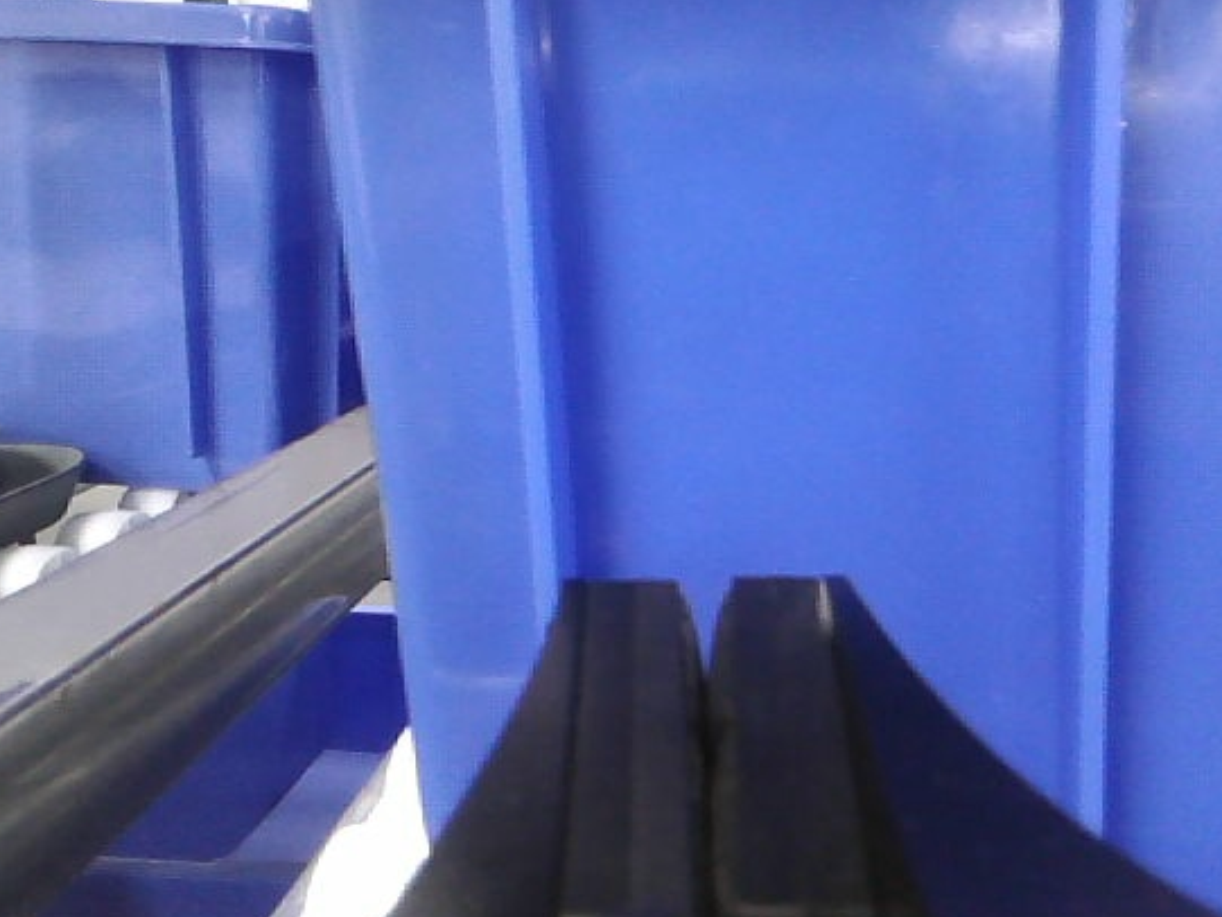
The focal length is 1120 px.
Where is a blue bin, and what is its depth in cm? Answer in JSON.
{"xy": [152, 231], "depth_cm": 40.4}
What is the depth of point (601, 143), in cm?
14.5
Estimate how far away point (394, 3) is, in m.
0.14
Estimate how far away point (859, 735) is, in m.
0.08
